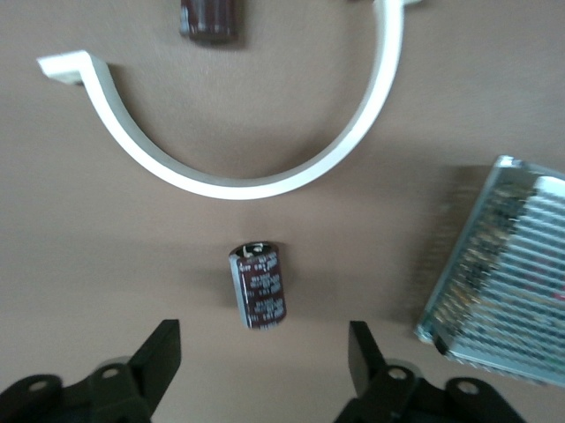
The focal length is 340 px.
With y measured downward from the top of the image, whose center has the lower y number, the electrolytic capacitor or the white curved clamp? The white curved clamp
Suppose the image is rotated 180 degrees. Which of the electrolytic capacitor or the white curved clamp would end up nearer the bottom edge? The white curved clamp
